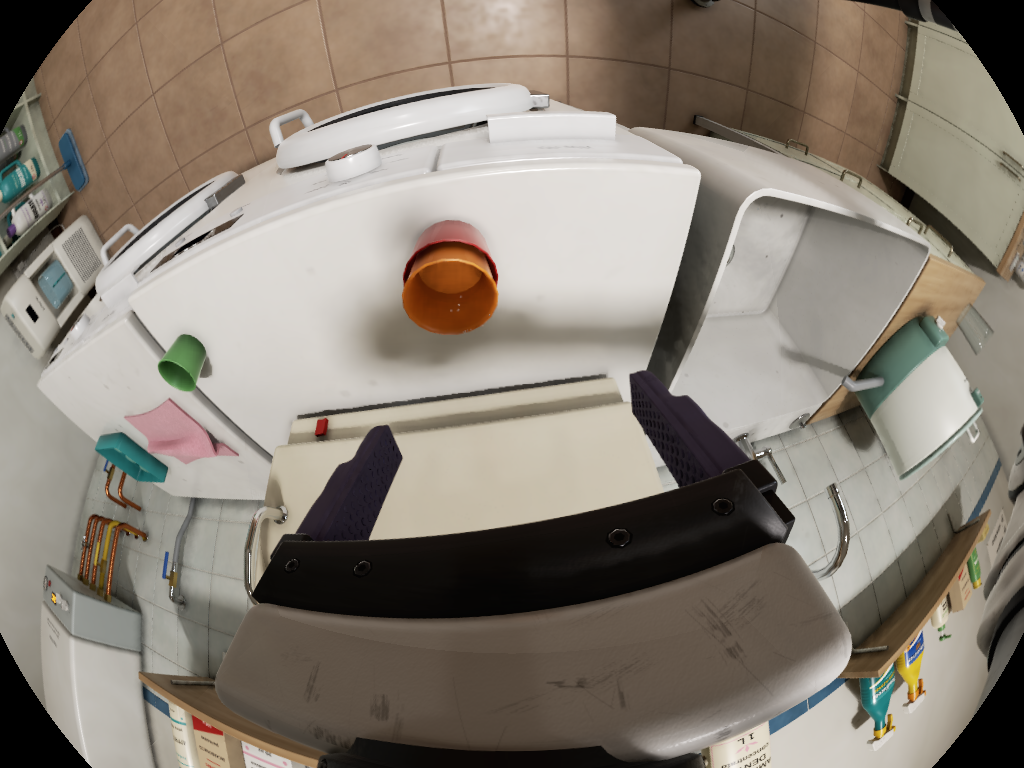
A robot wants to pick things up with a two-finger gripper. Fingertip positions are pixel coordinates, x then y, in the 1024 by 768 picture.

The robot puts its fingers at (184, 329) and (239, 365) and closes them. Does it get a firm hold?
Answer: No

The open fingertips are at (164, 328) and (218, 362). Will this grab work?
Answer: Yes

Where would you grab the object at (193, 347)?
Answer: [[166, 326], [218, 366]]

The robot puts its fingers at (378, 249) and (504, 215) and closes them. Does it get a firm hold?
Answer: No

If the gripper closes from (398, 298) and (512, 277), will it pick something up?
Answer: Yes

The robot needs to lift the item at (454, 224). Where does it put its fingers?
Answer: [[395, 256], [504, 257]]

